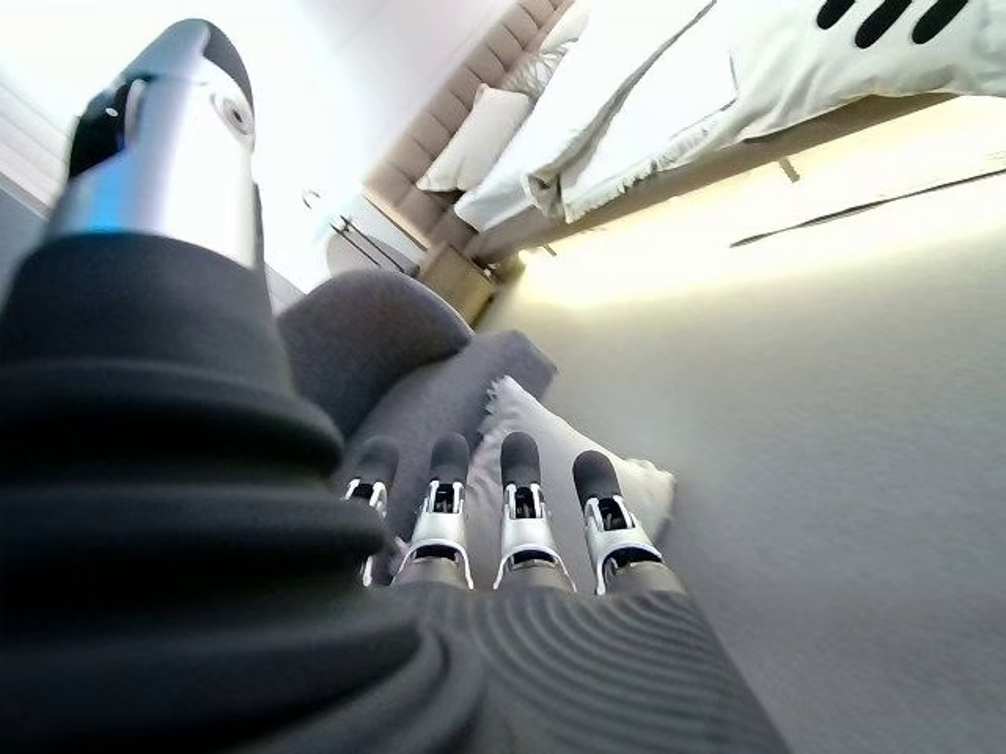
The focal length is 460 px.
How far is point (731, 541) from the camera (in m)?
0.74
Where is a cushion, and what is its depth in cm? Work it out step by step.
Location: (466, 161)
Endpoints: (445, 191), (510, 91)
Apparent size = √((510 - 445)² + (191 - 91)²) = 119 px
Actual size ≈ 62.5 cm
Distance from the camera = focal length · actual size / apparent size = 460 · 62.5 / 119 = 241.6 cm
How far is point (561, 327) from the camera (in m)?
1.57
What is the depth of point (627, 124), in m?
1.28
